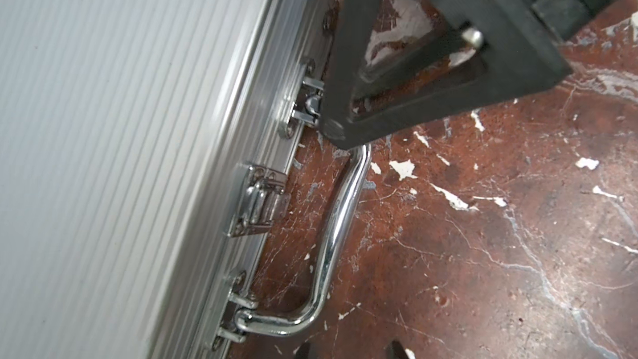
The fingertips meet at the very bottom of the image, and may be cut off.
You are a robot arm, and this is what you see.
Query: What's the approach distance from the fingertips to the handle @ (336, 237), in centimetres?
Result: Approximately 5.9 cm.
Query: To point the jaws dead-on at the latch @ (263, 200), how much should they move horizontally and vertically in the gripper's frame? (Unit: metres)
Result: Shift 0.037 m to the left and 0.025 m up.
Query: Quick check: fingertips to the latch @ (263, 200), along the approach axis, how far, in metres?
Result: 0.052 m ahead.
